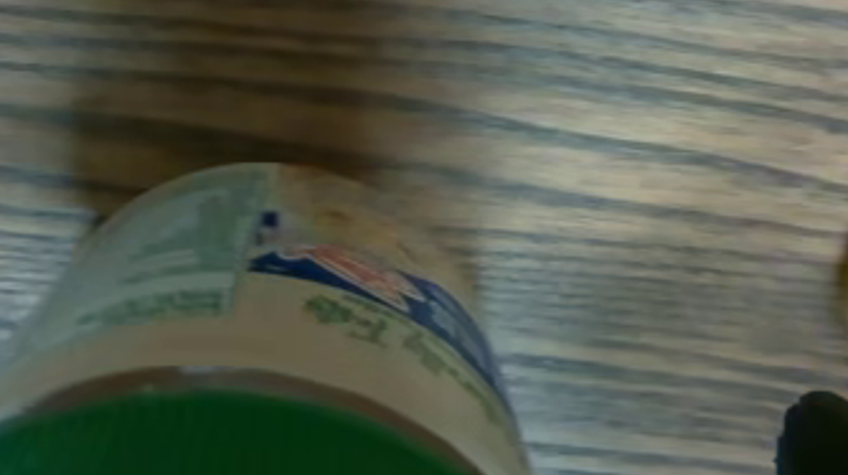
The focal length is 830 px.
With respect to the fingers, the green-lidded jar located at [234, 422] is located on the left.
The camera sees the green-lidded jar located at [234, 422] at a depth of 6.3 cm.
